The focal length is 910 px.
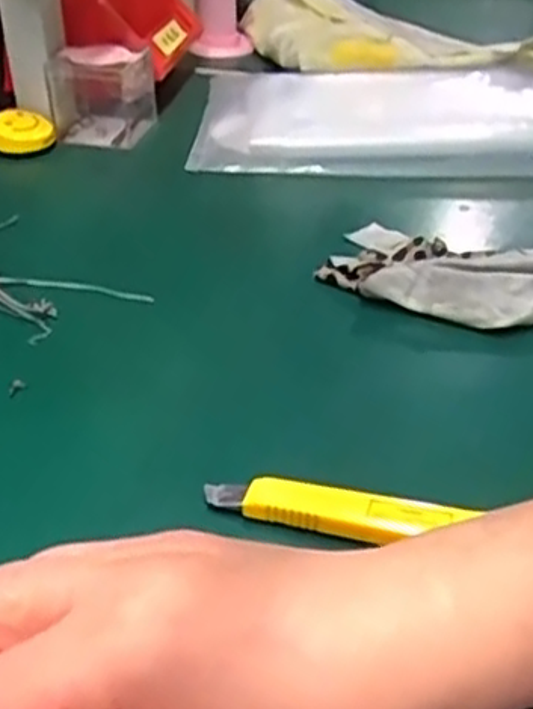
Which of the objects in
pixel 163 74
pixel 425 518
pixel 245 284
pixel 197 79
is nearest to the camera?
pixel 425 518

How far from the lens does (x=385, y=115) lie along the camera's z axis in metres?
0.630

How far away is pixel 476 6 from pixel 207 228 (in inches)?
31.17

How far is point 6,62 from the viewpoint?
64.9cm

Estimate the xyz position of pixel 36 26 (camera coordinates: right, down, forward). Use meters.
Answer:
(-0.151, -0.217, 0.605)

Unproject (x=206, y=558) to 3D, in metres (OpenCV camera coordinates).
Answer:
(-0.015, 0.051, 0.227)

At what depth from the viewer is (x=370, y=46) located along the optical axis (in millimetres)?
704

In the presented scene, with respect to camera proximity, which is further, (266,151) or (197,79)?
(197,79)

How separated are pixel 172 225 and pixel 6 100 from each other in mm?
181

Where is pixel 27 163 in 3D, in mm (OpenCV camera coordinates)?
(-164, -132, 632)

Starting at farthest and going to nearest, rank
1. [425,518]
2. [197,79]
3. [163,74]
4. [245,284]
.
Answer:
1. [197,79]
2. [163,74]
3. [245,284]
4. [425,518]

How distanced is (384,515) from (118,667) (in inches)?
5.68

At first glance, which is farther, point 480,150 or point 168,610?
point 480,150

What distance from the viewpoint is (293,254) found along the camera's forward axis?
563 millimetres

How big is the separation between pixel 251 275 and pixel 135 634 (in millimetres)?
391

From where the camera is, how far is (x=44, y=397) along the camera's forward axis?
25.09 inches

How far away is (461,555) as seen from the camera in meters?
0.236

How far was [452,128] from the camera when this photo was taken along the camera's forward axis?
611 millimetres

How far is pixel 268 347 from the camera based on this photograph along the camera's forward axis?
59.6 centimetres

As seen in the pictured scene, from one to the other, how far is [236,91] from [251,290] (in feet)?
0.642

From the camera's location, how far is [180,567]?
8.71 inches

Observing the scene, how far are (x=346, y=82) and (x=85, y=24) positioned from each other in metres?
0.193
